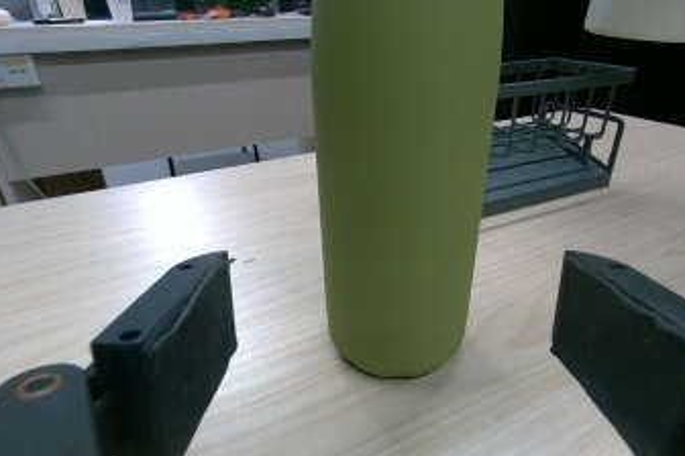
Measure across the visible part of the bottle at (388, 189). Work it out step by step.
True size ~ 6.7 cm
Edges: (319, 189), (484, 189)
Size in the image = 484 - 319 = 165 px
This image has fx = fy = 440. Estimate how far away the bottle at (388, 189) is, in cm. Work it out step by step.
Depth = focal length * true size / size in the image = 440 * 6.7 / 165 = 17.9 cm
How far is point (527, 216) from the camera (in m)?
0.38
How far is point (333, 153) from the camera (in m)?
0.17
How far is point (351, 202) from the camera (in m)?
0.17
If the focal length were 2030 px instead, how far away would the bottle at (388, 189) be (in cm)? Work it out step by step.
Depth = focal length * true size / size in the image = 2030 * 6.7 / 165 = 82.4 cm
